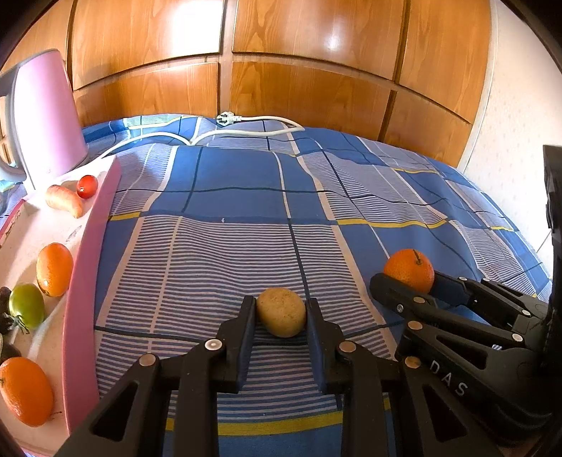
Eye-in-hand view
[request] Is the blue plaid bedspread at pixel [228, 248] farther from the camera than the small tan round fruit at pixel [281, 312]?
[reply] yes
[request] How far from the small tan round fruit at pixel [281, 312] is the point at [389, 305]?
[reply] roughly 70 millimeters
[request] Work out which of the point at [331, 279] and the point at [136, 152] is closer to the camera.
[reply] the point at [331, 279]
